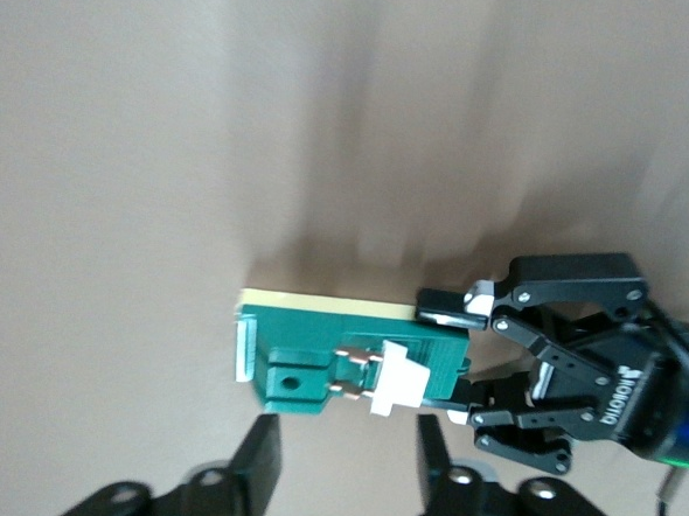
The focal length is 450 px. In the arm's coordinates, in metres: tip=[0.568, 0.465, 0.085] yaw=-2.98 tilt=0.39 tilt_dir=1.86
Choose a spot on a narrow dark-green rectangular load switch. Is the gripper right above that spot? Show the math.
Narrow dark-green rectangular load switch: at (307, 349)
Going straight down, the gripper lands at: (345, 343)
Offset right in the picture: about -0.018 m
Offset up in the picture: about 0.004 m
Picture right, in the arm's axes = (cos(yaw), sin(yaw)) = (cos(-2.98), sin(-2.98)) = (-0.987, -0.161)
Picture up, in the arm's axes = (-sin(yaw), cos(yaw)) = (0.161, -0.987)
Move = offset right * picture right + offset up * picture up = -0.018 * (-0.987, -0.161) + 0.004 * (0.161, -0.987) = (0.018, -0.001) m
Target = tip + move = (0.568, 0.465) + (0.018, -0.001) = (0.586, 0.464) m
Length of the move = sqrt(0.018^2 + (-0.001)^2) = 0.018 m
Lined up (within 0.02 m)? 0.018 < 0.02, so yes
